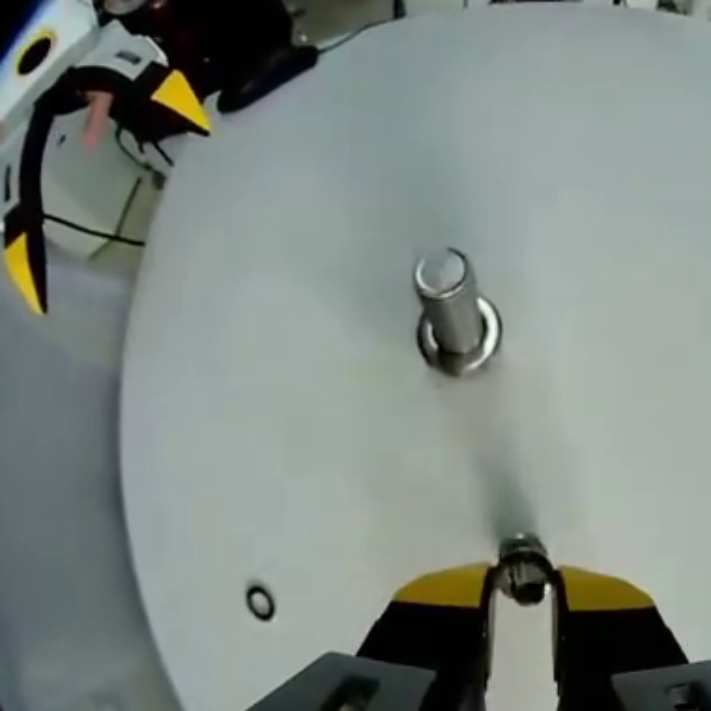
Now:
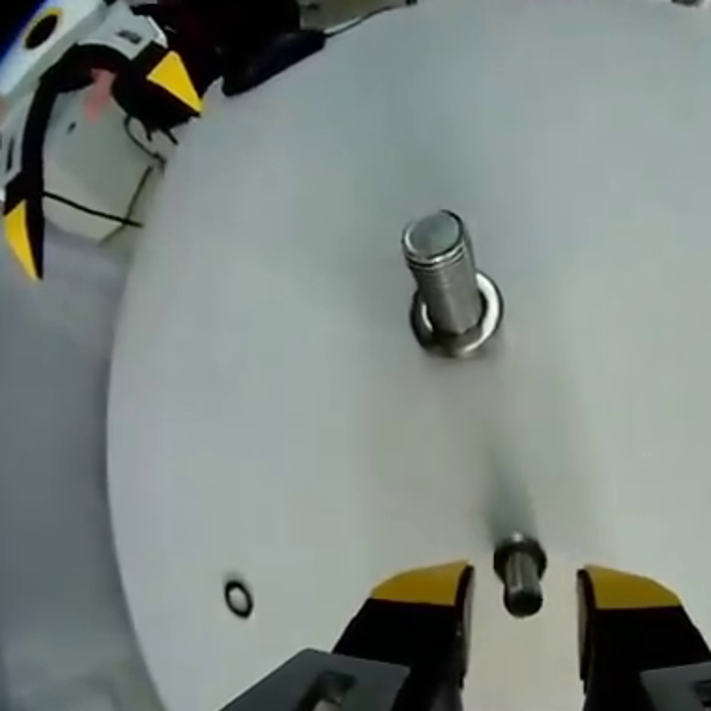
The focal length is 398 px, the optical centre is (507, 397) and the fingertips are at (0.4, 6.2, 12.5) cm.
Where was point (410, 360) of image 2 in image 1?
[415, 376]
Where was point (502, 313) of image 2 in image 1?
[501, 332]
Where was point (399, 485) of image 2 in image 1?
[409, 493]
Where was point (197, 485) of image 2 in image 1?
[214, 497]
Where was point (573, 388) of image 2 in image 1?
[568, 398]
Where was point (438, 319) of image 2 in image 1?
[444, 340]
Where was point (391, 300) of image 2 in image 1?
[396, 319]
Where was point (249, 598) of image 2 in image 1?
[271, 602]
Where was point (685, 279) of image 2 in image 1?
[671, 289]
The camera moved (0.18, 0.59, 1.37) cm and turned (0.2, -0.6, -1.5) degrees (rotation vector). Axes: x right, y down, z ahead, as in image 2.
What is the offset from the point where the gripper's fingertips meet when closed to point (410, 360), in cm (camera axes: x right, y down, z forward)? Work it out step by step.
Match in image 1: (415, 376)
Lens distortion: too large to triangulate
Estimated depth ≈ 16.2 cm
Right of the camera ≈ -4.1 cm
Down from the camera ≈ -1.6 cm
Offset = (right, down, depth) - fingertips = (-4.1, -1.6, 16.2) - (0.4, 6.2, 12.5) = (-4.5, -7.8, 3.7) cm
Between the fingers? no
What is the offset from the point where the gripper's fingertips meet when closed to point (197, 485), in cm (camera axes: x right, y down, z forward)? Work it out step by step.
Match in image 1: (214, 497)
Lens distortion: too large to triangulate
Estimated depth ≈ 14.9 cm
Right of the camera ≈ -15.4 cm
Down from the camera ≈ 4.4 cm
Offset = (right, down, depth) - fingertips = (-15.4, 4.4, 14.9) - (0.4, 6.2, 12.5) = (-15.8, -1.8, 2.4) cm
Between the fingers? no
